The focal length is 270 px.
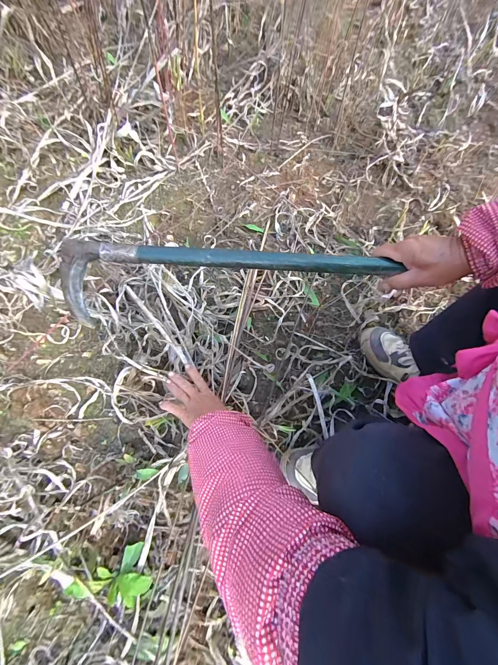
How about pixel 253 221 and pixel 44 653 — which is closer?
pixel 44 653

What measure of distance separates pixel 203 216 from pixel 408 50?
102.4 cm

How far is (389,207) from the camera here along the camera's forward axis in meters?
0.771

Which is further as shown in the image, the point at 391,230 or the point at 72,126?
the point at 72,126

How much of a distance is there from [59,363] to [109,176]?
1.839 feet

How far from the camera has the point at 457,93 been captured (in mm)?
862

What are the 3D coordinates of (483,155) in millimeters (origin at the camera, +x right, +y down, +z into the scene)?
(747, -564, 844)

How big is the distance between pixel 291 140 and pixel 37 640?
1.305m

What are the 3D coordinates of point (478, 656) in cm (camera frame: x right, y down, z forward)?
(8.6, 12.0, 11.0)

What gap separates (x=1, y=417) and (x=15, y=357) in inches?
5.38

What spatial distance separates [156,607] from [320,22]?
1.394 m

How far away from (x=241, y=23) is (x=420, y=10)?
682 mm

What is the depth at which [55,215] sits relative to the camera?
768 millimetres

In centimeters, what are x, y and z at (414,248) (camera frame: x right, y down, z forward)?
(20.8, -10.7, 33.9)

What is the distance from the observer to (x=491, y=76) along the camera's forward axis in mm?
932

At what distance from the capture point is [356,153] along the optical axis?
0.837m

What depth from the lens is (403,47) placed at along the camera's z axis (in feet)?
3.117

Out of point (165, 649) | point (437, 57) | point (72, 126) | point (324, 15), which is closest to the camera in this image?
point (165, 649)

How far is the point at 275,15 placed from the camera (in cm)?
79.1

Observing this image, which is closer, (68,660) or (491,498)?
(491,498)

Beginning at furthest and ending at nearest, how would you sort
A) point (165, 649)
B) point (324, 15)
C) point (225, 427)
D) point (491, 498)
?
point (324, 15) → point (165, 649) → point (225, 427) → point (491, 498)

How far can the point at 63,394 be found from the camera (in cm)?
64.0

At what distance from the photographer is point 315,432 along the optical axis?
0.614m
